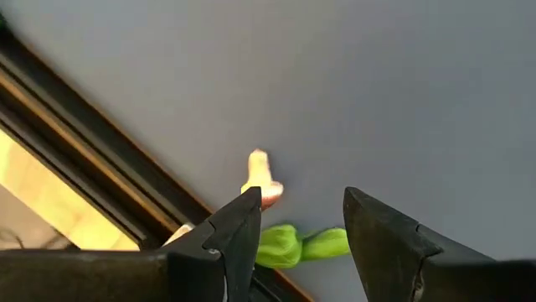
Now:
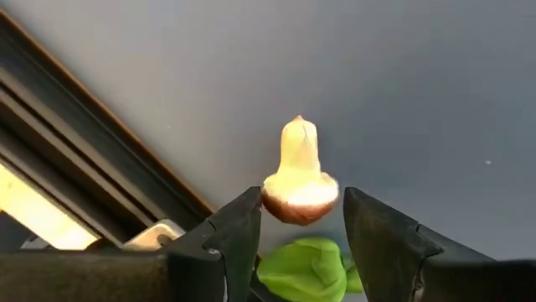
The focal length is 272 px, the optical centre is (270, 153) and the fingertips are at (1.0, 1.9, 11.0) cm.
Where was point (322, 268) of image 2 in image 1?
[284, 240]
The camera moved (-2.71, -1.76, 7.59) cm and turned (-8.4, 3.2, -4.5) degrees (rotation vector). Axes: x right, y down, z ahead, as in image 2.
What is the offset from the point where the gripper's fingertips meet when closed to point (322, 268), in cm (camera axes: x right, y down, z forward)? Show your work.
Match in image 1: (284, 240)
Lens distortion: small
Corrected for the turn = (284, 240) rotated by (8.4, -3.2, 4.5) degrees = (263, 198)
Disparity in y = 198 − 268 = -70 px
Pixels from centre = 198 − 153 = 45 px
Depth = (focal length × move down − pixels from centre × move ahead) / disparity = (272 × (-1.76) − 45 × 7.59) / (-70) = (-478.72 − 341.55) / (-70) = -820.27 / (-70) = 11.7 cm
Right of the camera = (x − centre x) × depth / focal length = (322 − 270) × 11.7 / 272 = 2.2 cm
Down from the camera = (y − centre y) × depth / focal length = (268 − 153) × 11.7 / 272 = 4.9 cm
From the fingertips = (right, down, depth) − fingertips = (2.2, 4.9, 11.7) − (1.0, 1.9, 11.0) = (1.2, 3.0, 0.7) cm
Between the fingers? no
